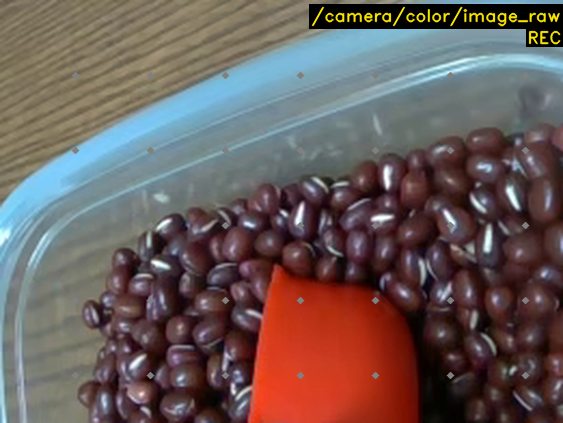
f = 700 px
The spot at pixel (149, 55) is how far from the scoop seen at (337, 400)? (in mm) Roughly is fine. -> approx 153 millimeters
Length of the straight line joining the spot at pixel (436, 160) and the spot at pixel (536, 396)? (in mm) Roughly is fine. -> The distance is about 46 millimeters.
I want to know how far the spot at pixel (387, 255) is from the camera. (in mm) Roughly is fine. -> Maybe 138 millimeters.
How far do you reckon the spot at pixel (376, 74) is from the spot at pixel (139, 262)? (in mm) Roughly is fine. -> Straight line: 81 millimeters.
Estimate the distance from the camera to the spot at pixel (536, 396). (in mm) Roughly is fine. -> Approximately 120 millimeters.
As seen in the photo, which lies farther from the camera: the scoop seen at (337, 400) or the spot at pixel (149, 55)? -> The farther one is the spot at pixel (149, 55).
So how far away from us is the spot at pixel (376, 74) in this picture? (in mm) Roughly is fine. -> About 108 millimeters from the camera.
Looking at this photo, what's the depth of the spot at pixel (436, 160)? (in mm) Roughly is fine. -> Roughly 135 millimeters from the viewpoint.
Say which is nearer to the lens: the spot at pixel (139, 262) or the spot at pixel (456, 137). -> That would be the spot at pixel (456, 137).
